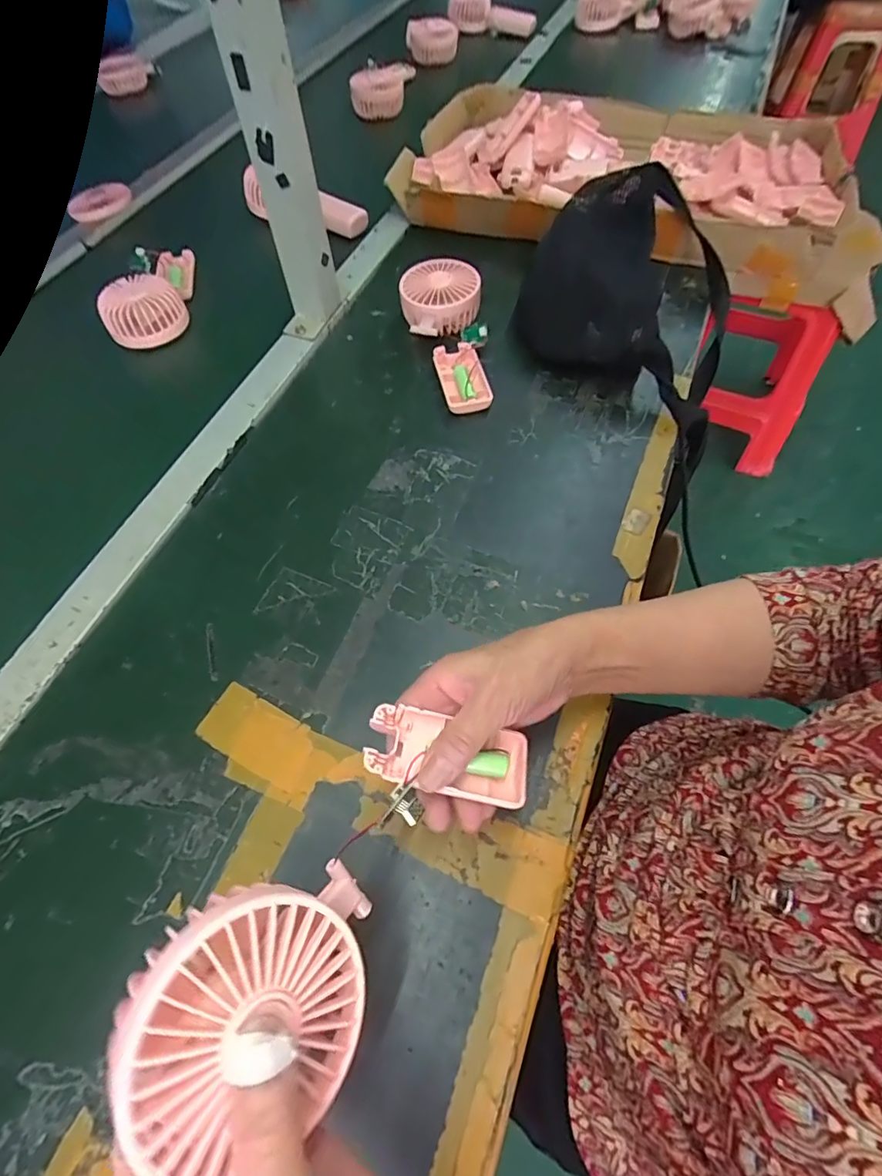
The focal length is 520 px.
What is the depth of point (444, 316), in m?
0.524
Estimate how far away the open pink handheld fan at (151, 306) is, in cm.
61.6
